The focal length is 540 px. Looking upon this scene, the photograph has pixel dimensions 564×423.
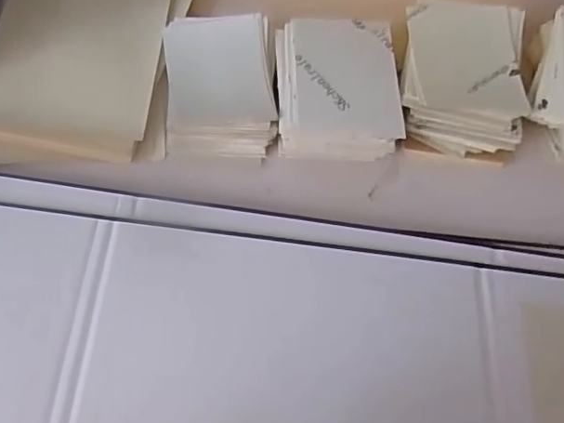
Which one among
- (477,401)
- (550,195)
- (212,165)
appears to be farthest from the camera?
(550,195)

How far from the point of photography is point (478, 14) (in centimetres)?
50.9

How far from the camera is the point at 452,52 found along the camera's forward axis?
48.7 cm

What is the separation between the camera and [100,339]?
0.352m

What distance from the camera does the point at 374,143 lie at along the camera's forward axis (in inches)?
17.85

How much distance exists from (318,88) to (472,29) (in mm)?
141

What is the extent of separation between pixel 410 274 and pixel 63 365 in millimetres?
257

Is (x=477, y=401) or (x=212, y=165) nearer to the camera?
(x=477, y=401)

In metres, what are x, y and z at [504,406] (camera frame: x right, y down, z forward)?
(0.136, 0.127, 0.382)

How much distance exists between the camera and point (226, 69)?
1.511 feet

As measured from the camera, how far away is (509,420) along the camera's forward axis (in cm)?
37.8

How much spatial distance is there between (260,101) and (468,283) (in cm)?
20.6

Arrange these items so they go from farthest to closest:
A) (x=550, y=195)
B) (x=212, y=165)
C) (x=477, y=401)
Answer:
(x=550, y=195) > (x=212, y=165) > (x=477, y=401)

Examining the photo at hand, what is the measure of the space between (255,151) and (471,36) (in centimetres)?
19.4

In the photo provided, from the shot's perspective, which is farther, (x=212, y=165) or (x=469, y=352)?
(x=212, y=165)

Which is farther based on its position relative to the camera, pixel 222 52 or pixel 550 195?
pixel 550 195

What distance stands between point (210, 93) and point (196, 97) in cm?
1.2

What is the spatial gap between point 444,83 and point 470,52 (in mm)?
41

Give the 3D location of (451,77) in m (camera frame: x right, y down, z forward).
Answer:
(0.123, -0.103, 0.474)

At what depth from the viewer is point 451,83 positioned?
0.471m

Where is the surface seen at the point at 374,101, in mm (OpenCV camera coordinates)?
(64, -83, 451)

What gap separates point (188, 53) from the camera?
461 millimetres

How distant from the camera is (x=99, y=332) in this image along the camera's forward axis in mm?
355
